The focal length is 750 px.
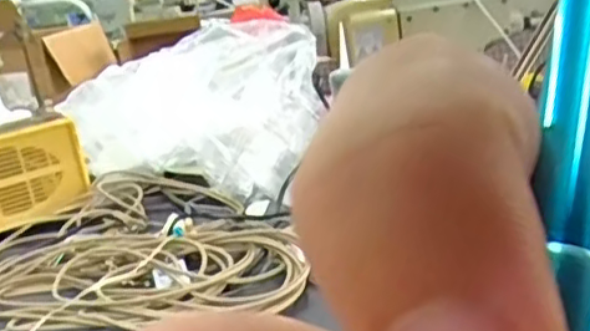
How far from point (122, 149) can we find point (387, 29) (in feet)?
1.519

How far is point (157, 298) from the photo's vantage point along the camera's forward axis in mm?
640

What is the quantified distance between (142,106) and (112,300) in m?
0.413

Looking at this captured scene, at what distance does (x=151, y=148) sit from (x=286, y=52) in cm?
22.7

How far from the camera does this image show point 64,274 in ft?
2.348

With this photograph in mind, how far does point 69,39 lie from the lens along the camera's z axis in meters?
1.991

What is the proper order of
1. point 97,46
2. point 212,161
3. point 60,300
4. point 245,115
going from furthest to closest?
point 97,46 > point 245,115 > point 212,161 > point 60,300

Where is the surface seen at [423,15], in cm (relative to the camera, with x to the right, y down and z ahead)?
(19.8, -23.0, 114.7)

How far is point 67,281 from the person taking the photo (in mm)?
708

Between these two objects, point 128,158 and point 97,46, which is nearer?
point 128,158

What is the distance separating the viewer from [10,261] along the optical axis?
0.785 m

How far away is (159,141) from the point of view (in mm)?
1016

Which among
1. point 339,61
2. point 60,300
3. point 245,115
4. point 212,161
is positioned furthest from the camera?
point 339,61

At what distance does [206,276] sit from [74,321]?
11.7 cm

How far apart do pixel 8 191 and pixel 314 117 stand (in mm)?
367

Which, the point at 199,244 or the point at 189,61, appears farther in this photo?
the point at 189,61

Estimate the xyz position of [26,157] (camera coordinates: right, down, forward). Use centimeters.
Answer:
(-31.4, -0.9, 87.2)

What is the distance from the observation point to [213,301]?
61.9 centimetres

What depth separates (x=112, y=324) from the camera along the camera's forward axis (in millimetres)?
622

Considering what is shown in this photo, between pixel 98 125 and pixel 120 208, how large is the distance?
0.208 metres

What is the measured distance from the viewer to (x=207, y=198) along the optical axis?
88.1 cm

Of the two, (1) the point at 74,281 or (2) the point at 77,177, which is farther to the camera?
(2) the point at 77,177

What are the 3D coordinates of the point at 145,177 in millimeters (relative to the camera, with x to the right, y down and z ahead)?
(-184, 14, 914)
